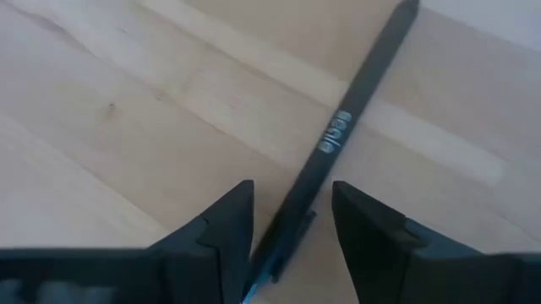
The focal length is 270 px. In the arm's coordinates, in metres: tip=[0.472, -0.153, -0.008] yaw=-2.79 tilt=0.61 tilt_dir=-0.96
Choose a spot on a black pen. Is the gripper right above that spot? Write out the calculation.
Black pen: at (338, 139)
Going straight down, the gripper lands at: (297, 198)
Error right in the picture ≈ 0.017 m
Error up in the picture ≈ 0.024 m
Picture right, in the arm's axes = (cos(yaw), sin(yaw)) = (cos(-2.79), sin(-2.79)) = (-0.939, -0.344)
Picture up, in the arm's axes = (-sin(yaw), cos(yaw)) = (0.344, -0.939)
Move = error right × picture right + error up × picture up = 0.017 × (-0.939, -0.344) + 0.024 × (0.344, -0.939) = (-0.008, -0.028) m
Target = tip + move = (0.472, -0.153) + (-0.008, -0.028) = (0.464, -0.181) m
Length of the move = √((-0.008)² + (-0.028)²) = 0.029 m
Lined up (within 0.02 m)? 0.029 ≥ 0.02, so no
